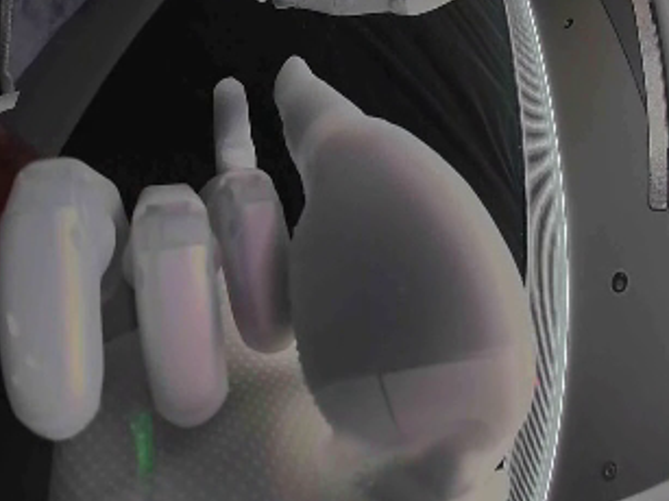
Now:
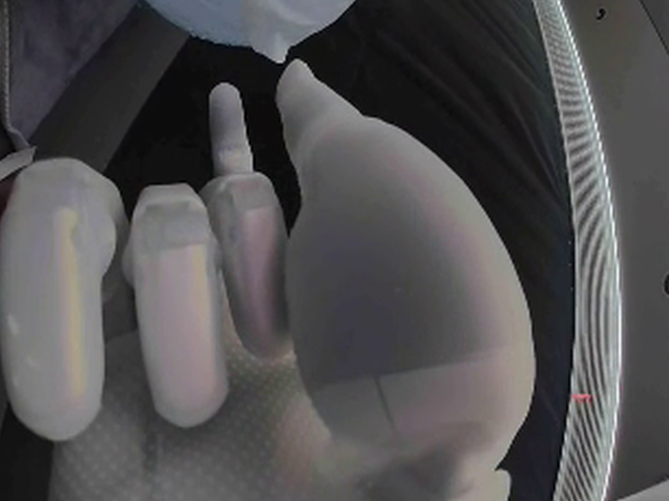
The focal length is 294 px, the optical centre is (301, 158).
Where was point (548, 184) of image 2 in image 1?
[505, 178]
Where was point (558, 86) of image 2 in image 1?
[521, 84]
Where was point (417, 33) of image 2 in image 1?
[385, 20]
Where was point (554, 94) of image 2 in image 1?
[516, 92]
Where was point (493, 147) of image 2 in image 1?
[452, 136]
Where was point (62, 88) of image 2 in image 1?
[46, 39]
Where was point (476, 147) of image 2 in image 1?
[435, 134]
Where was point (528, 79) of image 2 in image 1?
[492, 76]
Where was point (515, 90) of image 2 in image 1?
[478, 85]
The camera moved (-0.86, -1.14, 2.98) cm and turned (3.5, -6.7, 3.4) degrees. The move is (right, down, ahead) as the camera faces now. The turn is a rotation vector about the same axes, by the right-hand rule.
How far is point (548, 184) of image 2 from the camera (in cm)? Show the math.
Match in image 1: (505, 178)
Lens distortion: too large to triangulate
Depth ≈ 113.2 cm
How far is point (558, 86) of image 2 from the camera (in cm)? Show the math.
Match in image 1: (521, 84)
Lens distortion: too large to triangulate
Depth ≈ 141.6 cm
